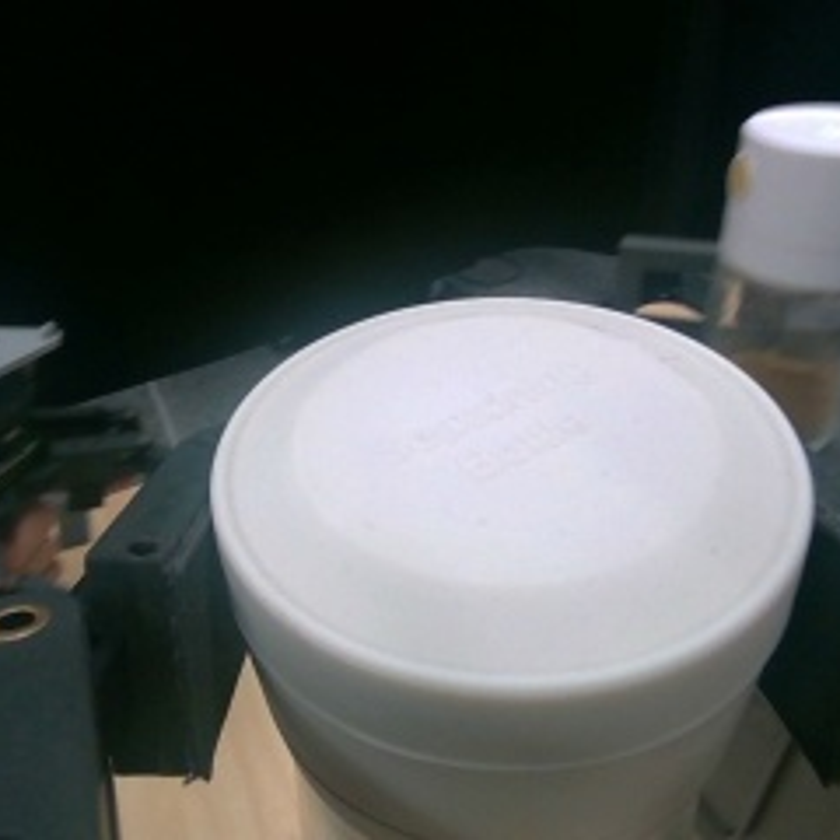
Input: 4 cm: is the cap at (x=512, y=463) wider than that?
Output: Yes.
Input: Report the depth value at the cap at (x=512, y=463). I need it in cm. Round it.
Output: 8
